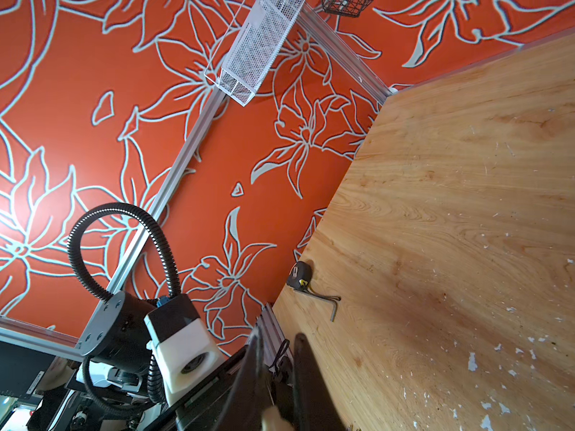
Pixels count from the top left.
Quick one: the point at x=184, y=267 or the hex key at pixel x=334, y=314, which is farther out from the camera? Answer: The point at x=184, y=267 is further.
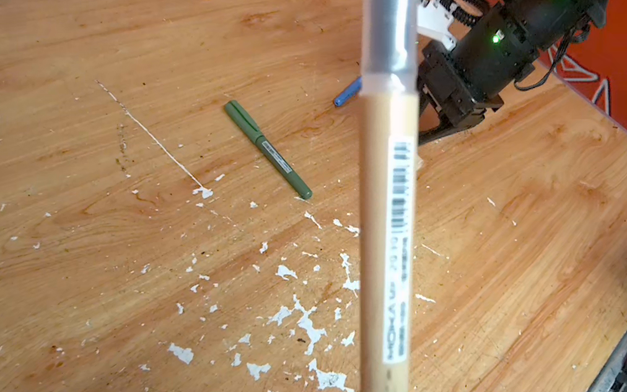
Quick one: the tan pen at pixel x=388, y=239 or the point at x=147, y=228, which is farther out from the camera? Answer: The point at x=147, y=228 is further.
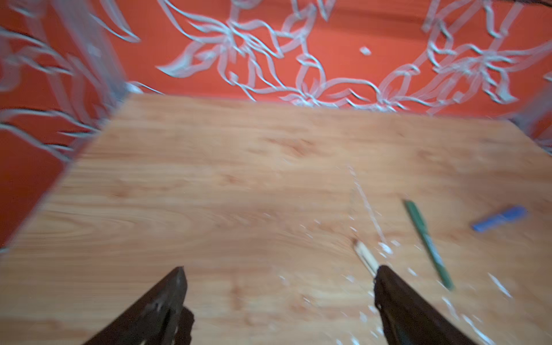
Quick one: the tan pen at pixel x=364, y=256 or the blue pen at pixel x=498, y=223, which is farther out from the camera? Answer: The blue pen is further.
